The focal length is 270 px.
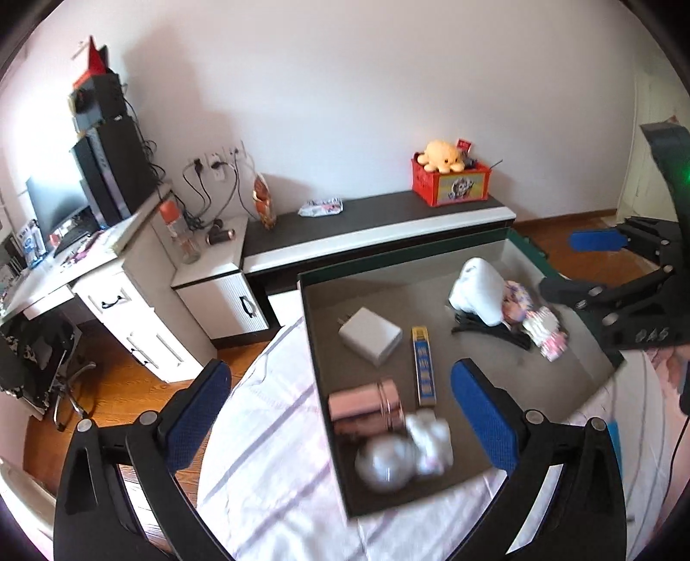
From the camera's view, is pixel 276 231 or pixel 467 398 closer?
pixel 467 398

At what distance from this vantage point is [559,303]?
0.128m

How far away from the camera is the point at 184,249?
2.936 feet

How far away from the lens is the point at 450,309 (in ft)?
0.923

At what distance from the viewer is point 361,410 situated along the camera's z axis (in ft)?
0.577

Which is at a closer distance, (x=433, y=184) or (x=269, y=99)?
(x=269, y=99)

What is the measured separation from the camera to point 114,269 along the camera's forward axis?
0.592 meters

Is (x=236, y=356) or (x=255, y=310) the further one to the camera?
(x=236, y=356)

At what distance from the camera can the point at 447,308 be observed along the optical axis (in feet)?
0.932

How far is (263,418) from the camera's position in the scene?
219mm

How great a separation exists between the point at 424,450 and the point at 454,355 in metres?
0.120

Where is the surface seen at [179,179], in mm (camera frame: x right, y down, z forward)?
(-701, -459, 953)

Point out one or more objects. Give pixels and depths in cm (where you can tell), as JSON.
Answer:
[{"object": "pink metallic cylinder", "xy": [364, 408], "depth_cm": 17.6}, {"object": "striped sheet", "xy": [267, 449], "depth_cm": 19.6}, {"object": "shallow green-rimmed tray", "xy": [312, 327]}, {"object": "blue-and-gold box", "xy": [423, 367], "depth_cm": 21.6}, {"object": "white charger", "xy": [368, 335], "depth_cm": 24.9}]

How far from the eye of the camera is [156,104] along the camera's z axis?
2.334ft

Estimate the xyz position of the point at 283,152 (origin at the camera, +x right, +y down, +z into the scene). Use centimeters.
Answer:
(-23.6, -55.6, 100.9)

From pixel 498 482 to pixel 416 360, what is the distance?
5.55 inches

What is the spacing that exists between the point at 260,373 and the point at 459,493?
0.221m

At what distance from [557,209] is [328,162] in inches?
70.28
